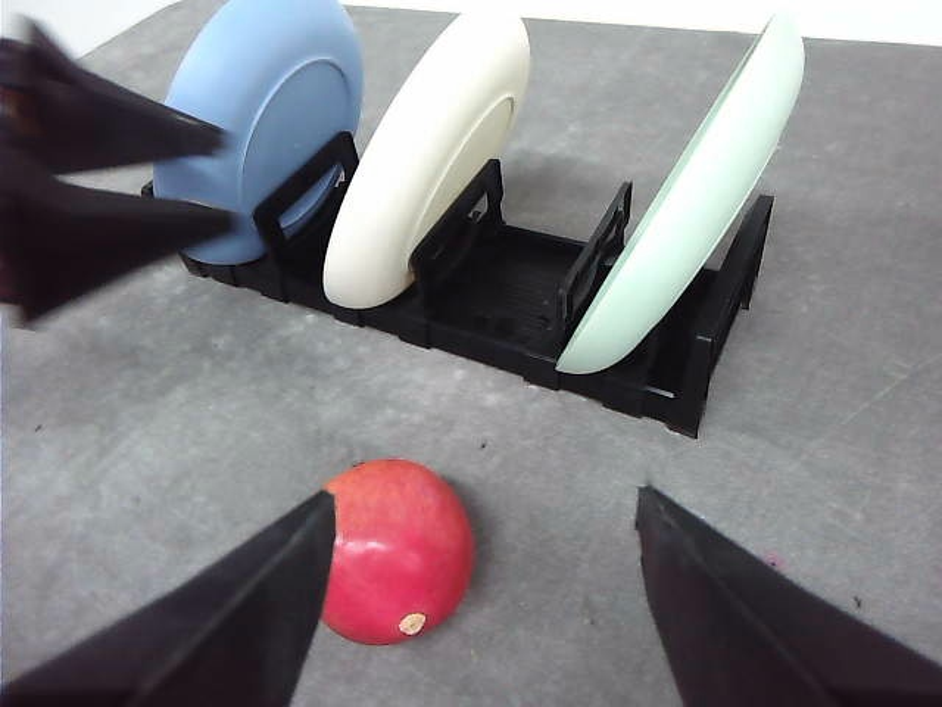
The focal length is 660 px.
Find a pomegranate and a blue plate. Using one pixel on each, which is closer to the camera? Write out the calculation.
Pomegranate: at (404, 545), depth ≈ 27.6 cm
Blue plate: at (270, 72), depth ≈ 37.7 cm
Comparison: 27.6 < 37.7
Answer: pomegranate
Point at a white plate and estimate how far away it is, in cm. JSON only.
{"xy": [701, 198], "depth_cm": 25.0}
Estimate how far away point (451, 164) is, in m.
0.347
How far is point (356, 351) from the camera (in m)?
0.445
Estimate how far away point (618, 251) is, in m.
0.437
